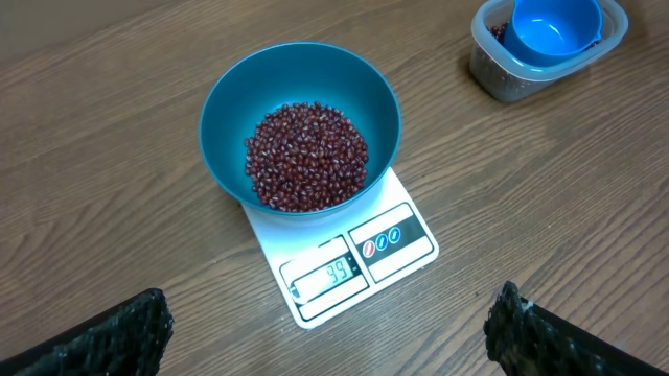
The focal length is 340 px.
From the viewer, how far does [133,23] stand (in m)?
0.470

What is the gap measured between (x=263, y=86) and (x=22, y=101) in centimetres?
32.8

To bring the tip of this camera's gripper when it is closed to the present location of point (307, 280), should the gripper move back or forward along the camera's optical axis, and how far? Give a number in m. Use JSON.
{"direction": "forward", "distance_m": 0.221}

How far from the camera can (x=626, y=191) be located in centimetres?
37.0

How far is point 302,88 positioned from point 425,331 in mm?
269

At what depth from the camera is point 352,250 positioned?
32.6 cm

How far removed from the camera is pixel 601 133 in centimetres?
39.9

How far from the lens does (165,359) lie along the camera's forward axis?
306 mm

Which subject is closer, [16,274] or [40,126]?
[16,274]

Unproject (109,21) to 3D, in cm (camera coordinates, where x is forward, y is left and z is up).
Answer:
(47.1, 31.7, 23.5)

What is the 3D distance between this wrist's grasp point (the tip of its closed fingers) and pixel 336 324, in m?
0.242

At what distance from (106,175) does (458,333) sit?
40.6 cm

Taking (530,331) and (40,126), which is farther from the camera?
(40,126)

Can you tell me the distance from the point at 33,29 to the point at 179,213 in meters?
0.366

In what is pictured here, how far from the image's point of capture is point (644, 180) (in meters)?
0.376

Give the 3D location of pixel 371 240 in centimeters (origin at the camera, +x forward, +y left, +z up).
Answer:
(33.0, -3.5, -5.0)

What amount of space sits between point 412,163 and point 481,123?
102mm

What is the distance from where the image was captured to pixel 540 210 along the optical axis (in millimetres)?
362

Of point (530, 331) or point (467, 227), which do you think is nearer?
point (530, 331)

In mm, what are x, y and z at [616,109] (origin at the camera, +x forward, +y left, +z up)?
(412, -344, 98)

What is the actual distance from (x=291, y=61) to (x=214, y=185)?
156mm

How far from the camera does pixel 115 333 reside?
0.074 metres

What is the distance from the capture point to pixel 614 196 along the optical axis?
1.208 ft

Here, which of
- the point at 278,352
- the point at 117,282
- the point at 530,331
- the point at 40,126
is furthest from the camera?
the point at 40,126

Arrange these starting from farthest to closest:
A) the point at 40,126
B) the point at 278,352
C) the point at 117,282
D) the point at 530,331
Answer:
the point at 40,126, the point at 117,282, the point at 278,352, the point at 530,331

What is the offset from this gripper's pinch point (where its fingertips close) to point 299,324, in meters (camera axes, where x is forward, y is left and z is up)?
(0.209, 0.032, -0.088)

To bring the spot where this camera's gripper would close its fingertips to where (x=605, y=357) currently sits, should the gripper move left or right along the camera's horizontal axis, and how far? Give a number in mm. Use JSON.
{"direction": "right", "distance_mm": 49}
